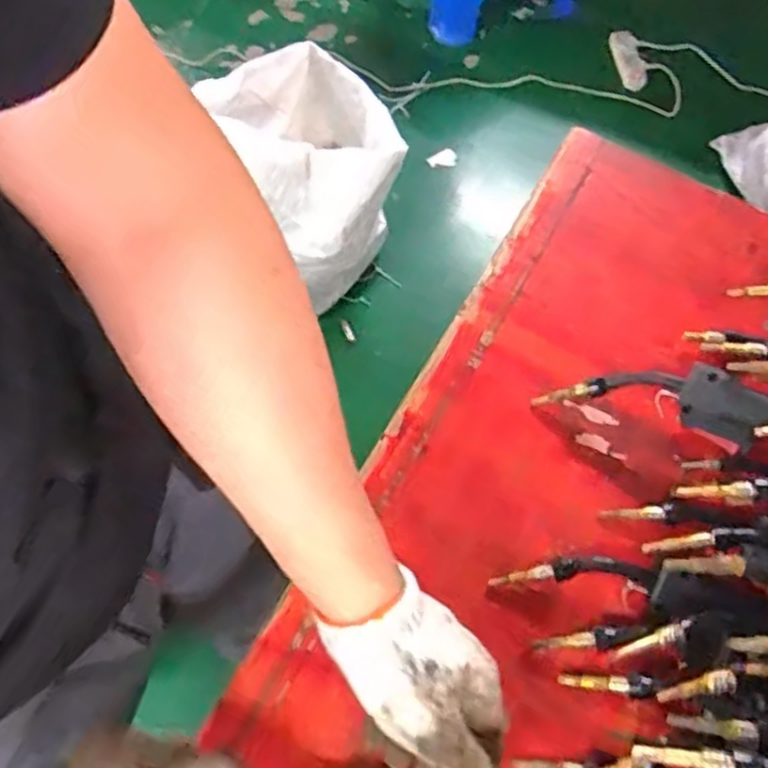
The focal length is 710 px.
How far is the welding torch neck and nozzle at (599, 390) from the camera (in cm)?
58.6
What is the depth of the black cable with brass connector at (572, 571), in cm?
53.5
